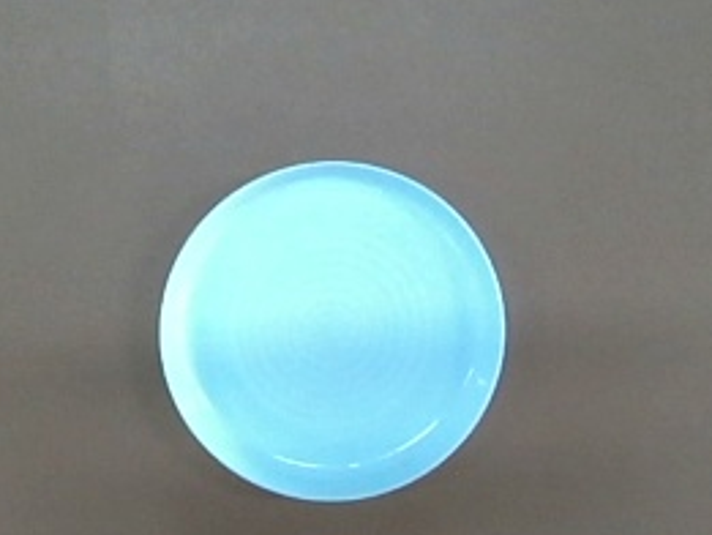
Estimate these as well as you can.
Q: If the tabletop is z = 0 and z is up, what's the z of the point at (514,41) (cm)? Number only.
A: 0.0
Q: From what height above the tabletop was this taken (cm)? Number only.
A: 57.5
